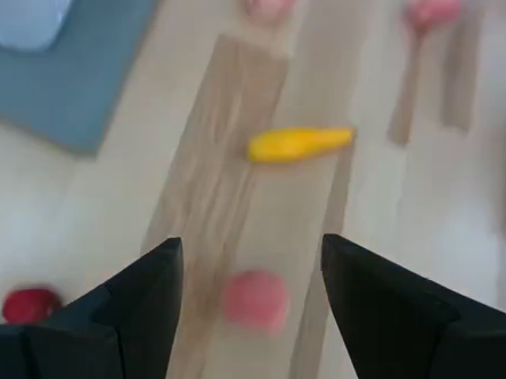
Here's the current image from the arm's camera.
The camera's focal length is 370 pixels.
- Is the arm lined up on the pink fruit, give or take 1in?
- no
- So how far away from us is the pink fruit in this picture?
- 6.8in
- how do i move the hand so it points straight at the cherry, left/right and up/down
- 3.6in to the left, then 1.8in down
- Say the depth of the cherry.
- 6.2in
